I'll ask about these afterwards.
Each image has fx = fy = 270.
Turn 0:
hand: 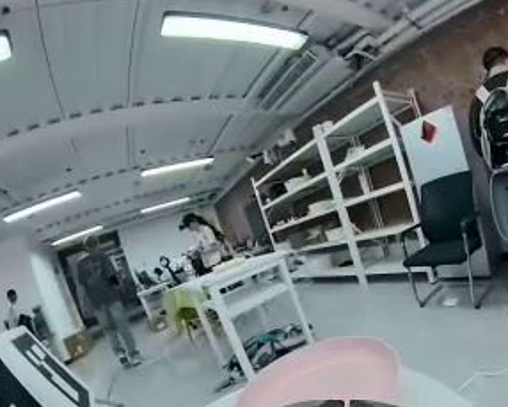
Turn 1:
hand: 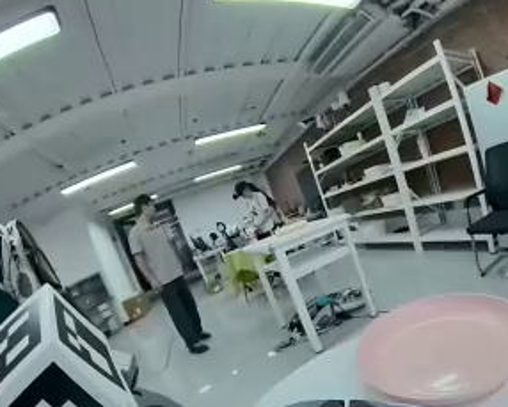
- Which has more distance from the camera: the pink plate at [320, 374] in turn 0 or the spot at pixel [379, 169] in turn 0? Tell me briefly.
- Probably the spot at pixel [379, 169] in turn 0.
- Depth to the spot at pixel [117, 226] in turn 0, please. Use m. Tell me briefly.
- 5.56 m from the camera.
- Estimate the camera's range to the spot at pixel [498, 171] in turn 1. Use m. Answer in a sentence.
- It's 1.48 m away.
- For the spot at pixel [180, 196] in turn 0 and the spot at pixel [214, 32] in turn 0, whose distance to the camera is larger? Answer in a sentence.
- The spot at pixel [180, 196] in turn 0 is the farther one.
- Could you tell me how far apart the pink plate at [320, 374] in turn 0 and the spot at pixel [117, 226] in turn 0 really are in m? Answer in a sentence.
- That's roughly 5.92 m.
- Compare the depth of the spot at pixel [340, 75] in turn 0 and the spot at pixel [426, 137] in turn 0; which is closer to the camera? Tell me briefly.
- Should be the spot at pixel [426, 137] in turn 0.
